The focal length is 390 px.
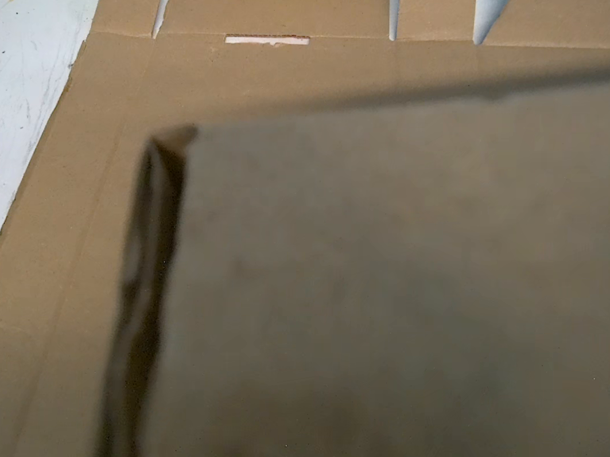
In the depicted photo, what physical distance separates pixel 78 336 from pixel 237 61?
0.180 meters

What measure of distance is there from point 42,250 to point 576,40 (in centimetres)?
32.5

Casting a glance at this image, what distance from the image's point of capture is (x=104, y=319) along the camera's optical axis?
179 millimetres

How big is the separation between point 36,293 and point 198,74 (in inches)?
6.11

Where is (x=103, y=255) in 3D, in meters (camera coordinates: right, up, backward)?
(-0.108, -0.014, -0.192)

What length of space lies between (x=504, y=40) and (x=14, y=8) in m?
0.358

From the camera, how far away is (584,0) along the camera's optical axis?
0.831 ft

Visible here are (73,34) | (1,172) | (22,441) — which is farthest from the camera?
(73,34)

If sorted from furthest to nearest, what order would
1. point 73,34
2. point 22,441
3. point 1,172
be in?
point 73,34 → point 1,172 → point 22,441

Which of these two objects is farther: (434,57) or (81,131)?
(434,57)

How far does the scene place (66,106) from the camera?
0.757 ft

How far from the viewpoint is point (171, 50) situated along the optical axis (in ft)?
0.820

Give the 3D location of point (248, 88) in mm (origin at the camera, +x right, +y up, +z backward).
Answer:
(-37, 82, -237)

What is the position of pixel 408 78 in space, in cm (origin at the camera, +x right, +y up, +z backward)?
(5.9, 8.4, -24.0)

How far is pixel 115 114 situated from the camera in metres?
0.228

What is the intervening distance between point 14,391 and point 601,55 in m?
0.354

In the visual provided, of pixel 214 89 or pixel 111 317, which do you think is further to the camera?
pixel 214 89

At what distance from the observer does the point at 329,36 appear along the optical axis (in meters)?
0.257

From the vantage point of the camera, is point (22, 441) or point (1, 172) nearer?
point (22, 441)

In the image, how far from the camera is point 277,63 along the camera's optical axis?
0.245m

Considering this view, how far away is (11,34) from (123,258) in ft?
0.709

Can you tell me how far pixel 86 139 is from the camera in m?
0.221

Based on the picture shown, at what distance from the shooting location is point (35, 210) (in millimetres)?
201
